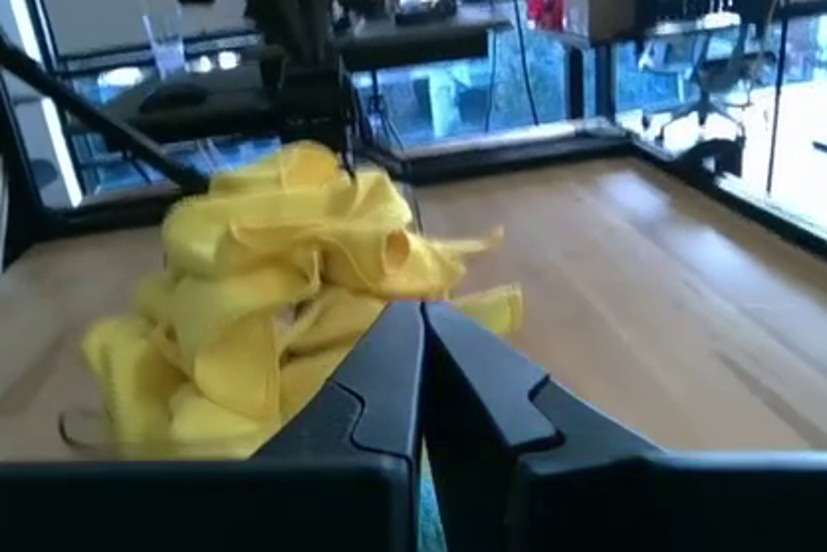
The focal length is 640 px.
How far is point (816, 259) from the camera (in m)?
0.49
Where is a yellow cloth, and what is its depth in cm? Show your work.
Location: (294, 247)
Endpoints: (107, 414), (394, 184)
Size in pixels = sqrt((394 - 107)^2 + (414 - 184)^2) = 368 px
Actual size ≈ 18.1 cm
Depth = focal length * actual size / size in pixels = 640 * 18.1 / 368 = 31.5 cm
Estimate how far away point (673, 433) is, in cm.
34.3
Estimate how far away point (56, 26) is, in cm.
304.8
